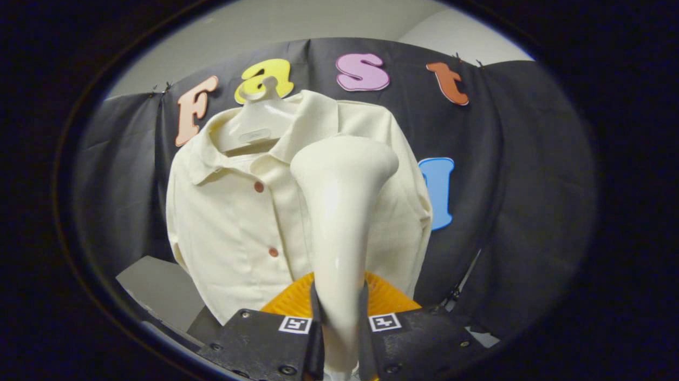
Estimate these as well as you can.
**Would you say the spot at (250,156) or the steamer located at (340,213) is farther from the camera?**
The spot at (250,156).

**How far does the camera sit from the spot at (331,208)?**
0.109 m.

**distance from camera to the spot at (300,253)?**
0.204 m.

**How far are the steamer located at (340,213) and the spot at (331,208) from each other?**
0.007 m.

